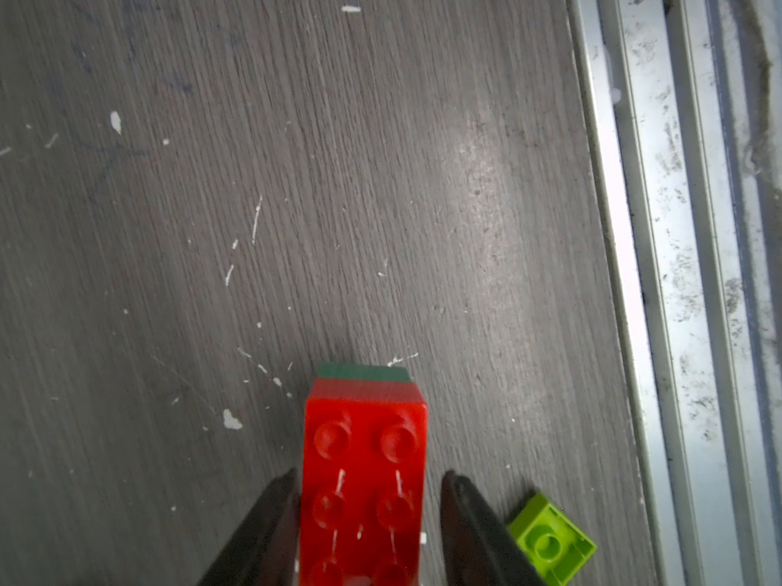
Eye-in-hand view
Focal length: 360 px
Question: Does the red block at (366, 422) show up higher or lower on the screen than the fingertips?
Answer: higher

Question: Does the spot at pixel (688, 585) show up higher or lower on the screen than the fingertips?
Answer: lower

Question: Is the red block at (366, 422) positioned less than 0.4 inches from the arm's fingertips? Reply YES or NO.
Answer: NO

